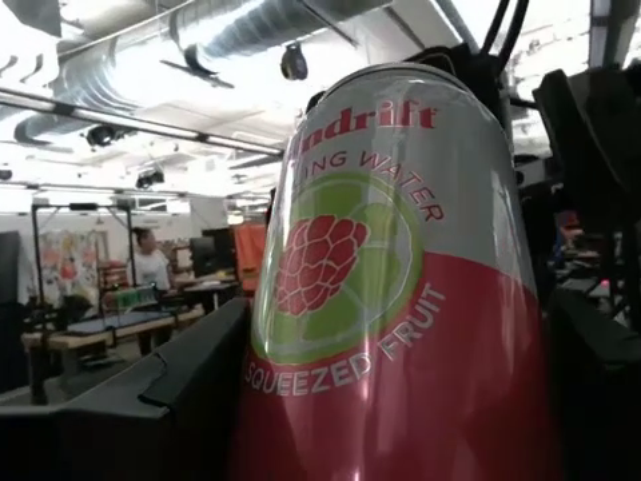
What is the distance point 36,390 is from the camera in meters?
3.42

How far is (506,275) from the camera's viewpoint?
0.08 metres

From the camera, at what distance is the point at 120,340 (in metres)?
3.25

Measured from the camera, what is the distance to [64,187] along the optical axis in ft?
15.91

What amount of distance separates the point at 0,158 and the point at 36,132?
2.399 ft

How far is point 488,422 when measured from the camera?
0.223 feet

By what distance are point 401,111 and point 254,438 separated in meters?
0.07

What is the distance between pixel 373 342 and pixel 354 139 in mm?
43

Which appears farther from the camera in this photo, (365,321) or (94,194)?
(94,194)

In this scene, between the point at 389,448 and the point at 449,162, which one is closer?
the point at 389,448

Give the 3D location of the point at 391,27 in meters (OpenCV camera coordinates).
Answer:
(0.593, -1.769, 3.609)

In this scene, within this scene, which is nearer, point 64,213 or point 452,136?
point 452,136

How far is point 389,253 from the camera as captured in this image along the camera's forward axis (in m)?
0.08

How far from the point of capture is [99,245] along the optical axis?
4.10 metres

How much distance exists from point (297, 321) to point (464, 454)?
0.112 ft

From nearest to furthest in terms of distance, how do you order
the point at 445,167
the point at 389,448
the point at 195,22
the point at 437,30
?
the point at 389,448, the point at 445,167, the point at 195,22, the point at 437,30

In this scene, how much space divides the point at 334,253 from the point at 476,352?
0.03m

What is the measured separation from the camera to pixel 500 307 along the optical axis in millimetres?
77

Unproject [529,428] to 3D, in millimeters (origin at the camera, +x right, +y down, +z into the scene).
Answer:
(34, 31, 71)

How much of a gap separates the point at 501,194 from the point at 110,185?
5706mm

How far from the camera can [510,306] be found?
3.09 inches

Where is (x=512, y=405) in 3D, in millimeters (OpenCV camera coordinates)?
(31, 27, 71)

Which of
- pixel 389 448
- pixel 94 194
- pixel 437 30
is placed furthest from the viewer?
pixel 94 194
